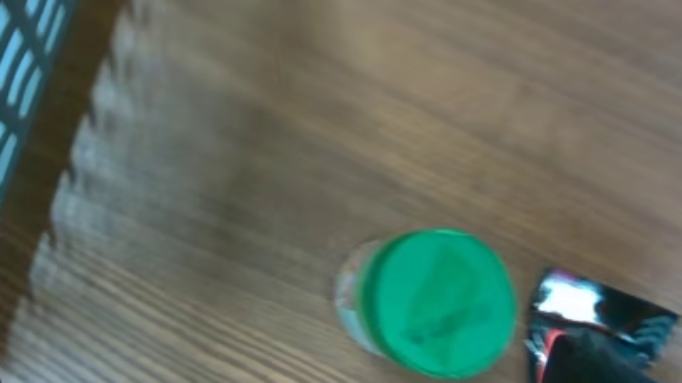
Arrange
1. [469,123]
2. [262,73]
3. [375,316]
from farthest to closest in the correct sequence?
[469,123] > [262,73] > [375,316]

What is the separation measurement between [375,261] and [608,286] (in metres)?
0.189

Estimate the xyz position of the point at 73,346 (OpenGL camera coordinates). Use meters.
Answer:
(-0.149, -0.087, -0.289)

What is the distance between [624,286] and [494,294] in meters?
0.158

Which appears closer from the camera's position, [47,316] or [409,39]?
[47,316]

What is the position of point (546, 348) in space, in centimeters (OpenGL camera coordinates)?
(12.2, -9.4, -34.6)

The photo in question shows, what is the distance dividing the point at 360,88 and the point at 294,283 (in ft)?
0.427

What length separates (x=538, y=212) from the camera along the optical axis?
366 millimetres

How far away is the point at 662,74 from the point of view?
406 mm

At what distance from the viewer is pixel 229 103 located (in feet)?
1.087

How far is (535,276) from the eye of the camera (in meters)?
0.358

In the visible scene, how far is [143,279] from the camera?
303mm

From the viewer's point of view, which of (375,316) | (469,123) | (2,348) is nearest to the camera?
(375,316)

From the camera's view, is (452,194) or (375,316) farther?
(452,194)

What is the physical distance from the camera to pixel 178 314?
0.999 feet

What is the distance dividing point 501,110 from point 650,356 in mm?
172

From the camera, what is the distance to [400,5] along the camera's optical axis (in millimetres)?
369

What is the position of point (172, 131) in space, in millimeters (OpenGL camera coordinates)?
(-103, 36, -320)

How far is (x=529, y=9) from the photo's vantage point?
0.391m

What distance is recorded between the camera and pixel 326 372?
1.045 feet

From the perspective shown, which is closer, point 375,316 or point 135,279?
point 375,316

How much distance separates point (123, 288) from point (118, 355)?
37 mm

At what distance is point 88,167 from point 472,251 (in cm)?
21.7
